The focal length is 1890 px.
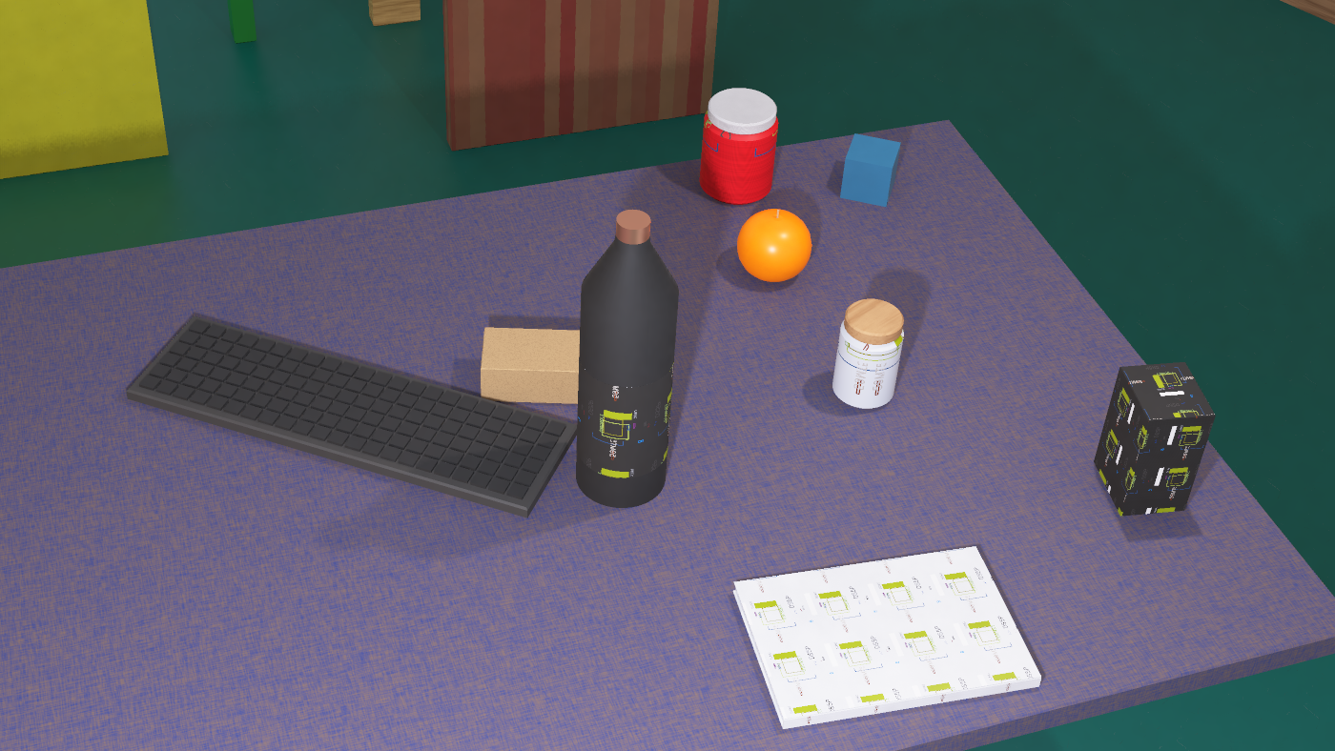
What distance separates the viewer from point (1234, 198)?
3547 millimetres

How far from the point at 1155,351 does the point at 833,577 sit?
5.295 feet

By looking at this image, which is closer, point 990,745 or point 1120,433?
point 1120,433

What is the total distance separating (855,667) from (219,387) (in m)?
0.70

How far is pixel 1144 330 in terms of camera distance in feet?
10.61

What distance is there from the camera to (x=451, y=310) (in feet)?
6.65

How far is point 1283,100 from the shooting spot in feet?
12.53

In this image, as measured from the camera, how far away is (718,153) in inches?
84.86

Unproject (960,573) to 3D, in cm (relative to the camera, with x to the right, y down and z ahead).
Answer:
(27.3, 18.4, 175.5)

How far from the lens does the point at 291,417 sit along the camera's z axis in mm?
1861

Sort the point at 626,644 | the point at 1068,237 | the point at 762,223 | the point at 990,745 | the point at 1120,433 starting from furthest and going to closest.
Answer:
the point at 1068,237, the point at 990,745, the point at 762,223, the point at 1120,433, the point at 626,644

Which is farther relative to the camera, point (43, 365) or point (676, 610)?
point (43, 365)

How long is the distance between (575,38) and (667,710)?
2045 mm

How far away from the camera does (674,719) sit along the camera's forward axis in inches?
63.96

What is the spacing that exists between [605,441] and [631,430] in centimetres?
3.0

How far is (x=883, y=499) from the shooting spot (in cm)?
184.2

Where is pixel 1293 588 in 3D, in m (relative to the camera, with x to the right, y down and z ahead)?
(0.590, 0.201, 1.780)

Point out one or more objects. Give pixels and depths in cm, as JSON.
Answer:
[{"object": "keyboard", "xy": [357, 415], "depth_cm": 186.9}]
